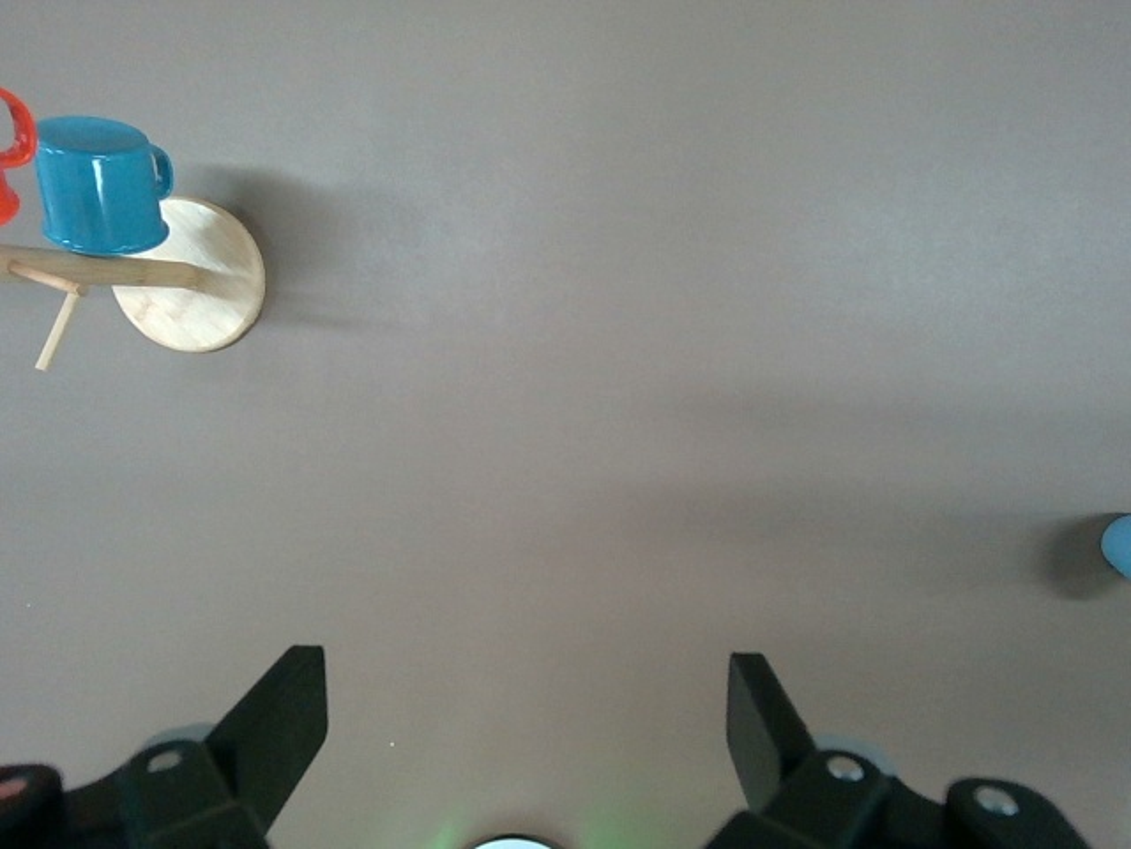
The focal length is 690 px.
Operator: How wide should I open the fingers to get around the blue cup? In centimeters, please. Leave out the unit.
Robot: 9.0
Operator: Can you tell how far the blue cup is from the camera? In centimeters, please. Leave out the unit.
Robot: 43.5
